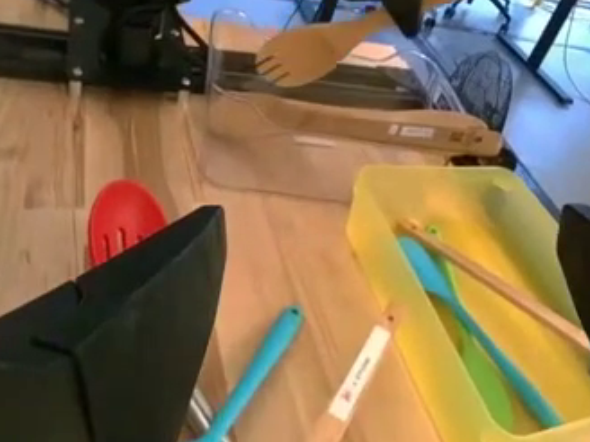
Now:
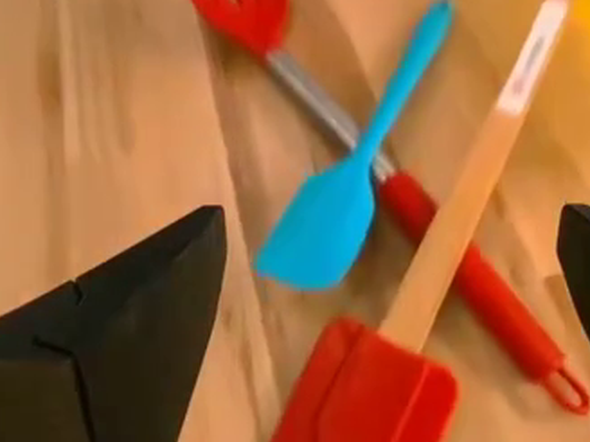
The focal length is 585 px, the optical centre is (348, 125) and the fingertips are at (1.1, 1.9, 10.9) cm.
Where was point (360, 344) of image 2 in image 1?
out of view
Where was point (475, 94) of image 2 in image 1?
[309, 396]
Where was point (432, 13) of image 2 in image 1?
[285, 317]
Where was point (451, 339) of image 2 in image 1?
out of view
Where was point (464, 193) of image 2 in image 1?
out of view
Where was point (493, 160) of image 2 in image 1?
out of view
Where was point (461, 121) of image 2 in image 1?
[295, 419]
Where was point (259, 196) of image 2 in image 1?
out of view
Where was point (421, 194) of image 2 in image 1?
out of view
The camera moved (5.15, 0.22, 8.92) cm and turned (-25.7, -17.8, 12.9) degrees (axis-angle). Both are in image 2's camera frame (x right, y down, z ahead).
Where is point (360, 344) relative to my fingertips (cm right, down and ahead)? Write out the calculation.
Match in image 1: out of view, so can't triangulate
Estimated depth ≈ 24.7 cm
Right of the camera = (x - centre x) × depth / focal length = (360 - 348) × 24.7 / 585 = 0.5 cm
Down from the camera = (y - centre y) × depth / focal length = (344 - 125) × 24.7 / 585 = 9.2 cm
Offset = (right, down, depth) - fingertips = (0.5, 9.2, 24.7) - (1.1, 1.9, 10.9) = (-0.6, 7.3, 13.8) cm
Between the fingers? no
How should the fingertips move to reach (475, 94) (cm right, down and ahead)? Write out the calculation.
Match in image 1: (309, 396)
Lens distortion: small
With the camera's turn undone = (309, 396) rotated by (25.7, 17.8, -12.9) degrees = (520, 103)
Disparity in x = 520 - 475 = 45 px
Pixels from centre = 520 - 348 = 172 px
Depth = (focal length × move right - pixels from centre × move ahead) / disparity = (585 × 5.15 - 172 × 8.92) / 45 = (3012.75 - 1534.24) / 45 = 1478.51 / 45 = 32.9 cm
Right of the camera = (x - centre x) × depth / focal length = (475 - 348) × 32.9 / 585 = 7.1 cm
Down from the camera = (y - centre y) × depth / focal length = (94 - 125) × 32.9 / 585 = -1.7 cm
Offset = (right, down, depth) - fingertips = (7.1, -1.7, 32.9) - (1.1, 1.9, 10.9) = (6.0, -3.6, 22.0) cm
Between the fingers? no
